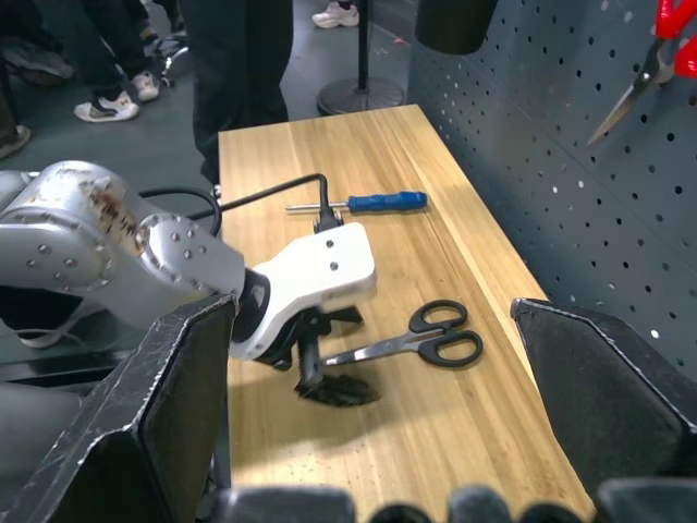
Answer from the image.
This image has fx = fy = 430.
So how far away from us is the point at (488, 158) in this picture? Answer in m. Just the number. 0.505
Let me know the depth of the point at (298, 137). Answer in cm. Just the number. 58.5
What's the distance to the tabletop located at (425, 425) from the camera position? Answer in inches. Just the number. 12.3
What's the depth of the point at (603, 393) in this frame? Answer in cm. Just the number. 7.2
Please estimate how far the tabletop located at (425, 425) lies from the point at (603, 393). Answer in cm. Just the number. 26.0
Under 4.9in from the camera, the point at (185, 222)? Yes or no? No.
